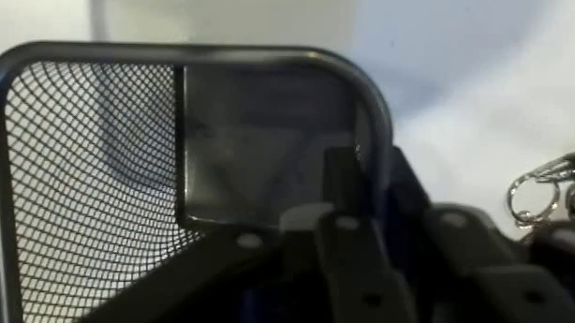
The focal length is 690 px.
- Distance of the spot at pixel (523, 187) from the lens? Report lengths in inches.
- ~13.1in.
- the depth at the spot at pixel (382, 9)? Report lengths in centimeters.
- ~28.6cm.
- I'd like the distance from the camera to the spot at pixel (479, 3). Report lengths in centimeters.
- ~29.2cm.
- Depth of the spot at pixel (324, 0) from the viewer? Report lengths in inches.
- ~11.0in.
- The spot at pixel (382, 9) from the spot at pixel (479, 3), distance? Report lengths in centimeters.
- ~4.2cm.
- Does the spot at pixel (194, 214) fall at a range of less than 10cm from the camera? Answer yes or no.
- No.
